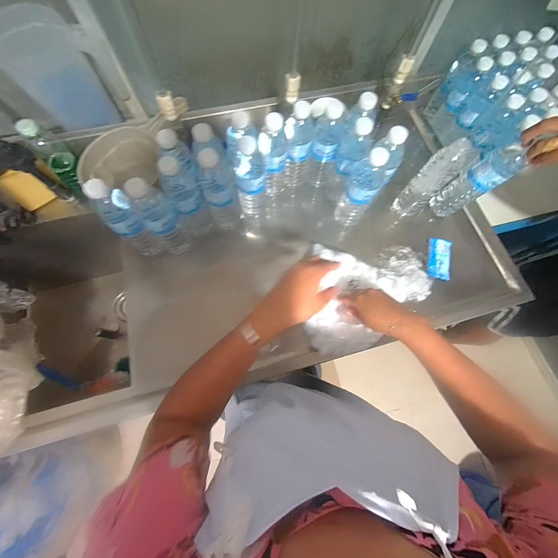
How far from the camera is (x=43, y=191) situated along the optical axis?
0.622 metres

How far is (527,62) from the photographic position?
58.6 centimetres

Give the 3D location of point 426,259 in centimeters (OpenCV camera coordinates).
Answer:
(35.5, -4.6, 57.9)

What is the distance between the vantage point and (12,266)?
34.68 inches

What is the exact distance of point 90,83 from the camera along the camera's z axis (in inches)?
20.26

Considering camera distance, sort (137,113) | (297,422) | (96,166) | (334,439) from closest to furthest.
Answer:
(334,439) → (297,422) → (96,166) → (137,113)

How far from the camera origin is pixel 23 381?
0.418 metres

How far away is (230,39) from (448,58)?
1.848ft

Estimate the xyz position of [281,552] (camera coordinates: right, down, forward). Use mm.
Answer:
(1, 188, 166)

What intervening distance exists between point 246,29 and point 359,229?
523 millimetres

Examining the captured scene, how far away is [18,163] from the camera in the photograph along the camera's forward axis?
1.568ft

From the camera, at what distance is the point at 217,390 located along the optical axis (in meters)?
0.318

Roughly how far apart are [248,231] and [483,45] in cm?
71.6

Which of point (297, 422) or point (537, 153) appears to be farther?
point (537, 153)

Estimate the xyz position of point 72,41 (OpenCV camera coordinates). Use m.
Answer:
(-0.388, -0.447, 0.453)

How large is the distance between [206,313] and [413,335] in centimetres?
43.5

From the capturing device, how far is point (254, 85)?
61.5cm

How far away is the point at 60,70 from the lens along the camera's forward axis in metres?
0.480

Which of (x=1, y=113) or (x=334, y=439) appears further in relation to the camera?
(x=1, y=113)

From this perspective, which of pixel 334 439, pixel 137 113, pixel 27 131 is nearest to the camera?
pixel 334 439

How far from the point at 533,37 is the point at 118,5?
0.941 m

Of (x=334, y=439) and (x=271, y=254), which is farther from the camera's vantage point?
(x=271, y=254)

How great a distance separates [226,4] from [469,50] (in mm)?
592
